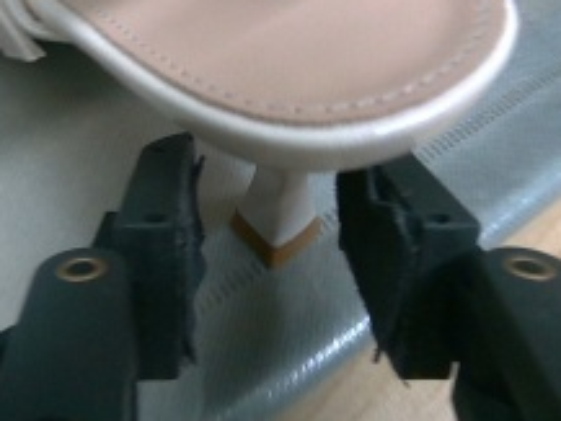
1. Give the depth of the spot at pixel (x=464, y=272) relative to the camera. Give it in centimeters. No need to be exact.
8 cm.
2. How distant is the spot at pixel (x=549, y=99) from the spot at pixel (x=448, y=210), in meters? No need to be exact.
0.10 m.
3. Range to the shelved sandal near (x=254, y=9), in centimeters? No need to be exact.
8 cm.
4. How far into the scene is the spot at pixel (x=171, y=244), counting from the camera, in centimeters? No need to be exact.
8 cm.
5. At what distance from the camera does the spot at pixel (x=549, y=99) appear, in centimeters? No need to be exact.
16 cm.
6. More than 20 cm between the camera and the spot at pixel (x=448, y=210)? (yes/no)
No.
